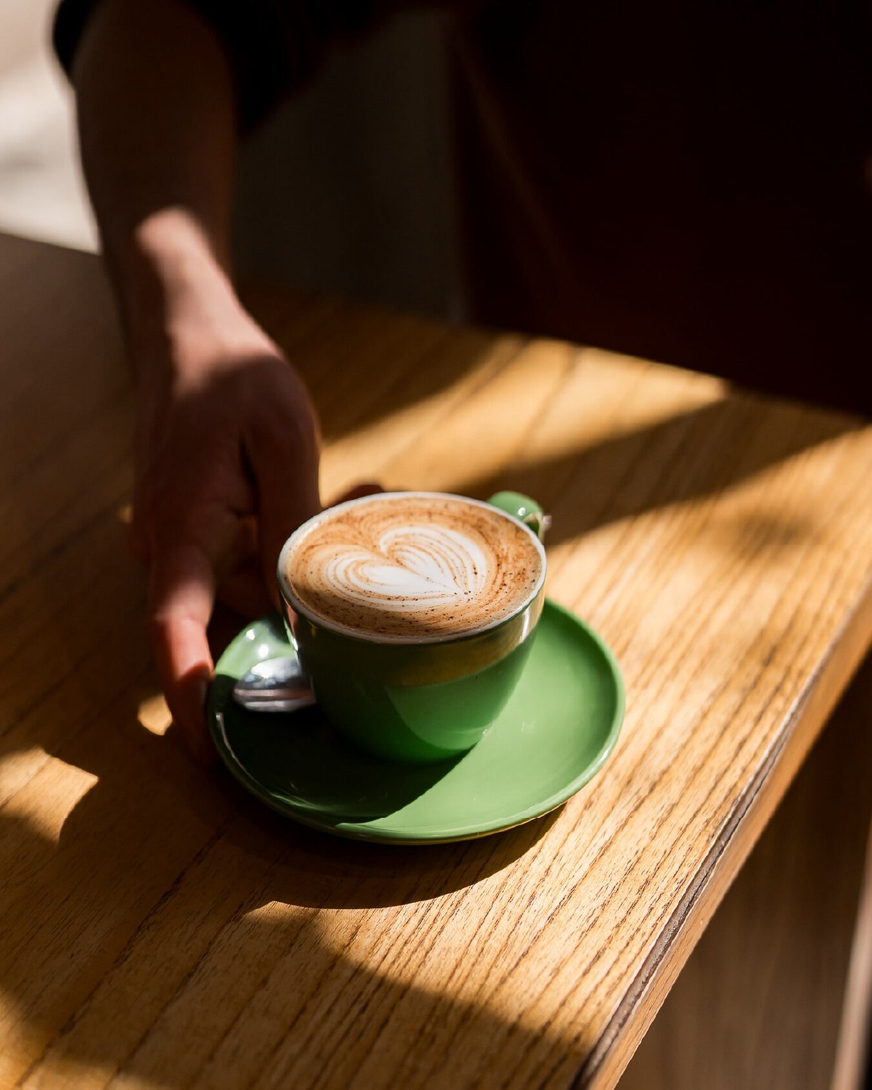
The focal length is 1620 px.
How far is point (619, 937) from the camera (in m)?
0.54
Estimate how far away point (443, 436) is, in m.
0.81
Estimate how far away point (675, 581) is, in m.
0.70
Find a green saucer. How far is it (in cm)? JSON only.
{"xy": [442, 790], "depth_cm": 58.1}
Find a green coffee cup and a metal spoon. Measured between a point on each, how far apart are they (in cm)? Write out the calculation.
Green coffee cup: pixel (415, 670), depth ≈ 56.5 cm
Metal spoon: pixel (274, 687), depth ≈ 61.4 cm
Offset across the image ≈ 5.5 cm
Depth offset = 61.4 − 56.5 = 4.9 cm
Distance = √(offset across the image² + depth offset²) = √(5.5² + 4.9²) = 7.4 cm
